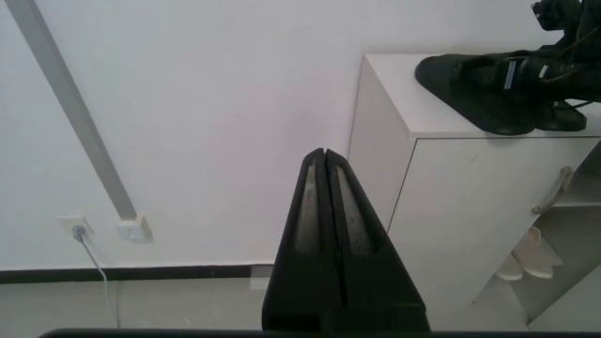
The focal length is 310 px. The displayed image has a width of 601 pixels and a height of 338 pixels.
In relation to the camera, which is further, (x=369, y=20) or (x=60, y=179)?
(x=60, y=179)

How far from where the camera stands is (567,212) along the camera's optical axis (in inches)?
29.21

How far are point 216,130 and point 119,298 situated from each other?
74.9 centimetres

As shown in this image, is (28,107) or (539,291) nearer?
(28,107)

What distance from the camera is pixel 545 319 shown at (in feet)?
2.615

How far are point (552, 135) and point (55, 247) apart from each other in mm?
1251

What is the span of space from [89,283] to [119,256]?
197mm

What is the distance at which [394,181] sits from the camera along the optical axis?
440 millimetres

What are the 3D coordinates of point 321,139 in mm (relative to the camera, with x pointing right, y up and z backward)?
(52, 81, -728)

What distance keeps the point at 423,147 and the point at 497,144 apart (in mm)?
97

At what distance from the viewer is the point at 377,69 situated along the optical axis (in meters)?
0.529

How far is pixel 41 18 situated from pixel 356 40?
56.5 cm

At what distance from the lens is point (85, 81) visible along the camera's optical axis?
60.5cm

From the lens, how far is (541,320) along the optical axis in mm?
809

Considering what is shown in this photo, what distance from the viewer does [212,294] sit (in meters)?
1.044

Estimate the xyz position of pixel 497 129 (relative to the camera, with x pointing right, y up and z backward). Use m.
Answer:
(0.238, 0.054, -0.366)

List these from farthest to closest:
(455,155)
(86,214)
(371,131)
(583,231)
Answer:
(86,214) → (583,231) → (371,131) → (455,155)

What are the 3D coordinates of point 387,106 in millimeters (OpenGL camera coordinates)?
(132, 101, -461)

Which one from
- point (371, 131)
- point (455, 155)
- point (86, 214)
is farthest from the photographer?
point (86, 214)

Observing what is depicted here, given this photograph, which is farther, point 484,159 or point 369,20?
point 369,20

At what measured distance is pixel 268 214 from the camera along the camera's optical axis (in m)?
0.893

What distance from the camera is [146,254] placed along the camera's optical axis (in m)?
0.991

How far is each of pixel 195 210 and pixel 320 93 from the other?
1.599 feet
